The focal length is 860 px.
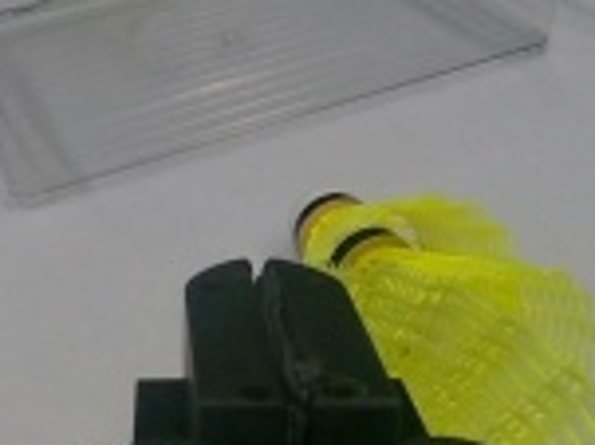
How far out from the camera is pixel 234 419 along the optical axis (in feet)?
0.26

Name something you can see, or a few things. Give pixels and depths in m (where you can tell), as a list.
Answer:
- bin [238, 5]: 0.317 m
- held shuttlecock [502, 376]

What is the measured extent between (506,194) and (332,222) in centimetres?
9.1

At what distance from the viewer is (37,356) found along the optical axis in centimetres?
26.0

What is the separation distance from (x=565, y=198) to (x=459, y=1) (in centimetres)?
9.8

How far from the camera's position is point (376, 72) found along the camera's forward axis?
371 millimetres

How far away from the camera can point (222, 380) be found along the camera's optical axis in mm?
83

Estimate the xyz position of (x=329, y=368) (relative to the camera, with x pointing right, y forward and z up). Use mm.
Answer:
(3, 84, -14)

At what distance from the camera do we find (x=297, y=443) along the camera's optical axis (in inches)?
3.13

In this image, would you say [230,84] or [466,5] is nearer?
[230,84]

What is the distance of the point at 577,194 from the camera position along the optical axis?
1.059 ft

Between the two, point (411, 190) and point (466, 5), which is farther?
point (466, 5)

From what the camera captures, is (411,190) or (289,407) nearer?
(289,407)

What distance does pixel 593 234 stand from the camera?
30.6 centimetres

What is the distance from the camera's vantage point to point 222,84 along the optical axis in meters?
0.34

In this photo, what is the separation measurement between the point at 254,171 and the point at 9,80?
0.10 m

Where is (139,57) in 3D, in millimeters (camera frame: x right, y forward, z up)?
(-58, 311, 60)

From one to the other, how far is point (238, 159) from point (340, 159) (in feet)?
0.13
